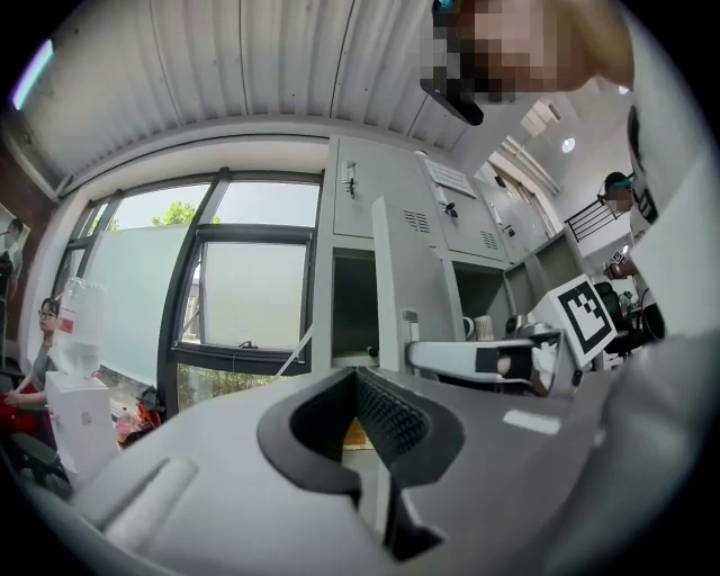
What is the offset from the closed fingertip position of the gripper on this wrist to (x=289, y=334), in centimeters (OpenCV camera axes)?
(-44.6, 25.5, 90.7)

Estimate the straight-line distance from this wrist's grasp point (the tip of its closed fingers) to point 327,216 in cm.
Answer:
31.2

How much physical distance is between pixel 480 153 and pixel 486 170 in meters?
1.06

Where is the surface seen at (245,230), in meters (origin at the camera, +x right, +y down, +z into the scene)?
(-0.810, -0.406, 1.059)

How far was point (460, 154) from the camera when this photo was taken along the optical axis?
1.32 metres

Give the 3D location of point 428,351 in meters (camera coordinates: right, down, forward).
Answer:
(0.057, 0.054, 0.129)

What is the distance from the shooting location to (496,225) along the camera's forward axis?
512 mm

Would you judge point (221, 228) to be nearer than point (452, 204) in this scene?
No

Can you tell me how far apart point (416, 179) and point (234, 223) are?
1.26m

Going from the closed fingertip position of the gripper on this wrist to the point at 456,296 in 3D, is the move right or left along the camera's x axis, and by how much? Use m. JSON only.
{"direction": "right", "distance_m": 0.213}

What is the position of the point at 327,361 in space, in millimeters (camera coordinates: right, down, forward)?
(-48, 118, 249)

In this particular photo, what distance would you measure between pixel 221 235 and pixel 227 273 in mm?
295

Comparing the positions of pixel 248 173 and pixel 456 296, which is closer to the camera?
pixel 456 296

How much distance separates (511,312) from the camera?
1.342 feet

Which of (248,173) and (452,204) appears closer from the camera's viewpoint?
(452,204)

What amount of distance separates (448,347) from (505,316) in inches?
19.48

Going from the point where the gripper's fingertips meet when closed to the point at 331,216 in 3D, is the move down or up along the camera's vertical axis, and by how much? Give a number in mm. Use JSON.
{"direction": "up", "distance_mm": 201}

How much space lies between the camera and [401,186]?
0.43 meters

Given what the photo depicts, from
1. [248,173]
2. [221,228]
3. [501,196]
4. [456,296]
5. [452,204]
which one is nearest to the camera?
[456,296]

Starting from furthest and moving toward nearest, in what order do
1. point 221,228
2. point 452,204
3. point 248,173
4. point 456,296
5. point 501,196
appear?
point 248,173 → point 221,228 → point 501,196 → point 452,204 → point 456,296

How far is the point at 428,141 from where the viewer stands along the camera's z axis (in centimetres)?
132.5

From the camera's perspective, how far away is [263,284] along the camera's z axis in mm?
1065

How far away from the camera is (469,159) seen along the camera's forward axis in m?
1.25

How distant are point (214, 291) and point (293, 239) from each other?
0.67m

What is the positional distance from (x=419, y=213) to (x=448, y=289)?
212 millimetres

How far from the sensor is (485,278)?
51.1 cm

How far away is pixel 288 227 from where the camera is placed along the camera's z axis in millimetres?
1147
